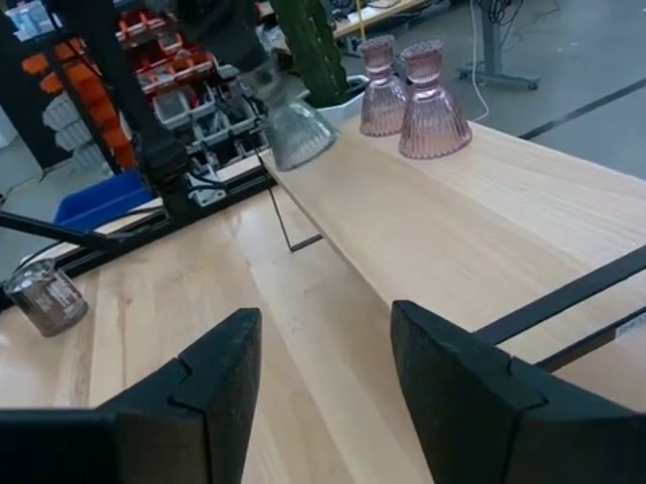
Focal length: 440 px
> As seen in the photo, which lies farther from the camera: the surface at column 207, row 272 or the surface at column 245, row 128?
In this photo, of the surface at column 207, row 272 and the surface at column 245, row 128, the more distant one is the surface at column 245, row 128.
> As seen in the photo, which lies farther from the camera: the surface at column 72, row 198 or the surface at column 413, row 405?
In this photo, of the surface at column 72, row 198 and the surface at column 413, row 405, the more distant one is the surface at column 72, row 198.
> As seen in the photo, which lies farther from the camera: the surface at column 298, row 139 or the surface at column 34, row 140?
In this photo, of the surface at column 298, row 139 and the surface at column 34, row 140, the more distant one is the surface at column 34, row 140.
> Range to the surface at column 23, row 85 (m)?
The surface at column 23, row 85 appears at a camera distance of 4.10 metres.
